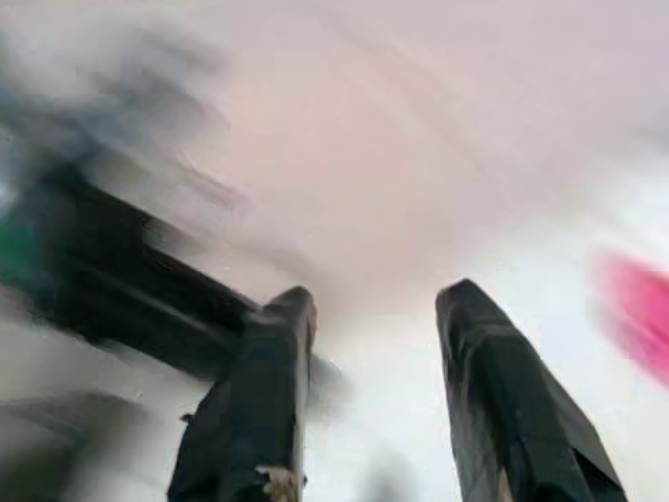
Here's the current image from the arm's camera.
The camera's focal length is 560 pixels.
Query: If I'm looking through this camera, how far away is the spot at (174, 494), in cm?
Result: Roughly 6.5 cm.
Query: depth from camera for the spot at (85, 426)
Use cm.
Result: Roughly 41.7 cm.
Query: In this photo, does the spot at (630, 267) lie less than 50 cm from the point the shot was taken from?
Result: Yes.
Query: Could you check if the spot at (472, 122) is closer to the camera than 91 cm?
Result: Yes.
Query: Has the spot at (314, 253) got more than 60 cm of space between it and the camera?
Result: No.
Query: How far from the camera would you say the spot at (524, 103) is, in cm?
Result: Roughly 46.3 cm.
